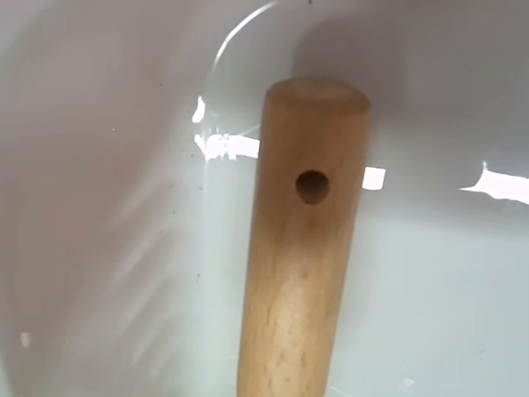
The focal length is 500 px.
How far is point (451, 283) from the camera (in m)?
0.13
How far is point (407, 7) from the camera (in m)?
0.10
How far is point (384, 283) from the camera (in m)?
0.13
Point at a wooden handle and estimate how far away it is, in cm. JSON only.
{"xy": [315, 127], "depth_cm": 9.8}
